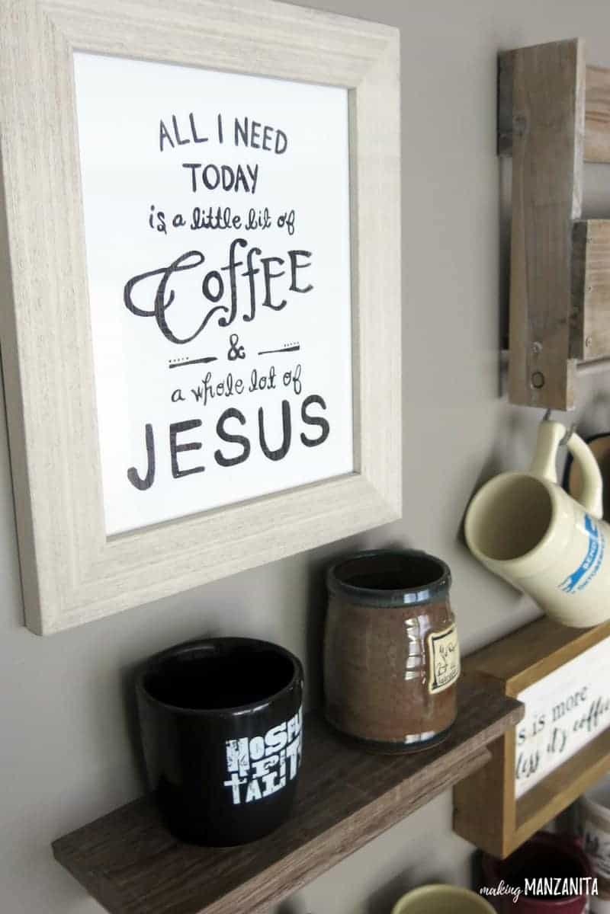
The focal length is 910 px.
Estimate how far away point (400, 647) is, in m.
0.625
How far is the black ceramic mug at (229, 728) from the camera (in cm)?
52.5
